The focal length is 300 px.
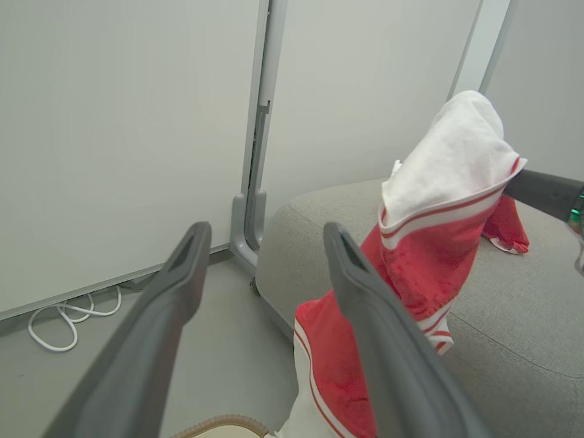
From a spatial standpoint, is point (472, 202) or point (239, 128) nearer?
point (472, 202)

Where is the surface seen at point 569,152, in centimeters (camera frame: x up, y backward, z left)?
(25.8, -116.1, -108.2)

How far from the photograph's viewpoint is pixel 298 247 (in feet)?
1.824

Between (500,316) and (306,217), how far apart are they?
0.326 meters

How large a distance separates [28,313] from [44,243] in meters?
0.235

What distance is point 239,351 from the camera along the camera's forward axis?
66.9 centimetres

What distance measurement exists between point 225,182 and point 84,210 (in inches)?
13.31

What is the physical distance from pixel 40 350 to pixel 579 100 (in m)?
1.827

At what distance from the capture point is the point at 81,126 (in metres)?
0.517

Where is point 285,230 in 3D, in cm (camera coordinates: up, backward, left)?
(-2.2, -59.4, 1.2)

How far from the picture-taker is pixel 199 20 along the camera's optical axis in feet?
1.892

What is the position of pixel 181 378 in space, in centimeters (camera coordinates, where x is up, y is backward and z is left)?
(-32.0, -58.7, 22.1)

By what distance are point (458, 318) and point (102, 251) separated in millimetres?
692

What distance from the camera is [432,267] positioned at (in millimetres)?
185

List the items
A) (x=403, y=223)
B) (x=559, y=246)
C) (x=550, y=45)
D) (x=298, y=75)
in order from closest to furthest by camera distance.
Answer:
1. (x=403, y=223)
2. (x=559, y=246)
3. (x=298, y=75)
4. (x=550, y=45)

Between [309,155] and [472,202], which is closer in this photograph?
[472,202]

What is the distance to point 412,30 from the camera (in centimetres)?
103.8

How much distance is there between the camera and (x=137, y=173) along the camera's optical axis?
2.054 feet

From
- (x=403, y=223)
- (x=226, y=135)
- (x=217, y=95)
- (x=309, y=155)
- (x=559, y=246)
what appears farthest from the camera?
(x=309, y=155)

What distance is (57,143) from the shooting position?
1.649ft

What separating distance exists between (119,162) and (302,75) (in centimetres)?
52.6

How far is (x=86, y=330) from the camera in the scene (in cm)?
64.5
